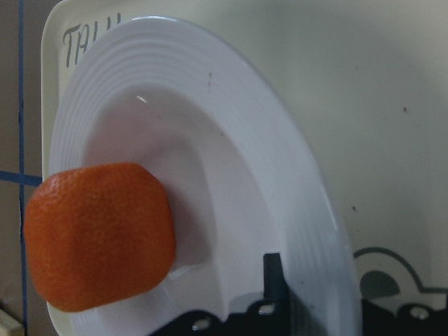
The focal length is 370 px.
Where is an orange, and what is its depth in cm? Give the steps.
Pixel: (99, 225)
Edges: (87, 167), (110, 301)
Size in the image = √((110 - 87)² + (301 - 167)²) = 136 px
Physical size ≈ 6.3 cm
Depth = focal length × physical size / size in the image = 370 × 6.3 / 136 = 17.1 cm
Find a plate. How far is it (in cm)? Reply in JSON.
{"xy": [162, 96], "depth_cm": 16.2}
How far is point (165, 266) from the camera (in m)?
0.19
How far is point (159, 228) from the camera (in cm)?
18.9
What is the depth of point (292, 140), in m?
0.12
